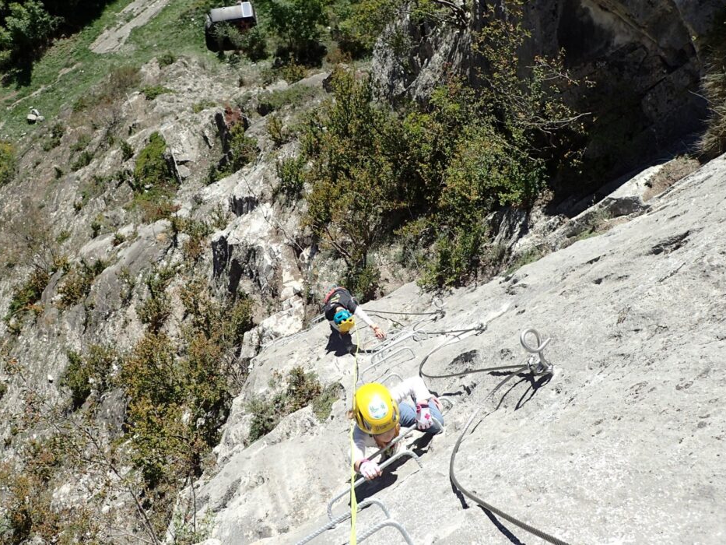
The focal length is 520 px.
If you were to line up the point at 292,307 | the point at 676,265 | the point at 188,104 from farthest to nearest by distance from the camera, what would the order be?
1. the point at 188,104
2. the point at 292,307
3. the point at 676,265

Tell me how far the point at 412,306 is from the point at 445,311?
1878 mm

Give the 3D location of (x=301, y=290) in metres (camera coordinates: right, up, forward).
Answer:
(-1.70, -0.50, 14.23)

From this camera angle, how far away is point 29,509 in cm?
1322

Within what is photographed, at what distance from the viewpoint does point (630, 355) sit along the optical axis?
4.66 meters

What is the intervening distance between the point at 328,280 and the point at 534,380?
8958mm

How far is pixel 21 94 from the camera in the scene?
36082 mm

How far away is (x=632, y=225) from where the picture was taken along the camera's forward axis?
742 cm

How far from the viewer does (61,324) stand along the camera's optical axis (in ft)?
64.8

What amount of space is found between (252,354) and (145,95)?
22.3m

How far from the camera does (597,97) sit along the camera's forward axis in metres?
10.1

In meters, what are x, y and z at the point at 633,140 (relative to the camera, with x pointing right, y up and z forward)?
(4.88, 2.39, 9.70)

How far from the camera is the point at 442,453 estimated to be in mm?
5485

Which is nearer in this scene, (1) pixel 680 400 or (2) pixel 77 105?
(1) pixel 680 400

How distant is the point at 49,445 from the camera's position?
14.1m

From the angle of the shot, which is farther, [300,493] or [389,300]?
[389,300]

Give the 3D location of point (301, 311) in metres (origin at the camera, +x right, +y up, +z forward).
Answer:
(-1.62, -1.00, 13.51)

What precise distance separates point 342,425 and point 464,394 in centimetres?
231

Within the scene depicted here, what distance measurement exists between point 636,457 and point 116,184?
84.7 ft

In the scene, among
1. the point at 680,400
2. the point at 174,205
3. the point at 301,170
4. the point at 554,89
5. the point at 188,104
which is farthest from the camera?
the point at 188,104

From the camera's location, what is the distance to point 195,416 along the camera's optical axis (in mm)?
12185

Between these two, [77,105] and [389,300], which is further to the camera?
[77,105]

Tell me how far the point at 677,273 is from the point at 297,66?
87.4 feet
